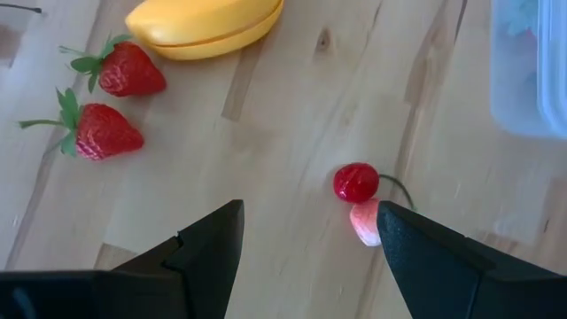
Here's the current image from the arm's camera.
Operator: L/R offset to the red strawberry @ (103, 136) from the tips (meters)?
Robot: Approximately 0.109 meters to the left.
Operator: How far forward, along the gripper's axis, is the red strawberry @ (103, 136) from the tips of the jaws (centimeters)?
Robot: It's 5.2 centimeters.
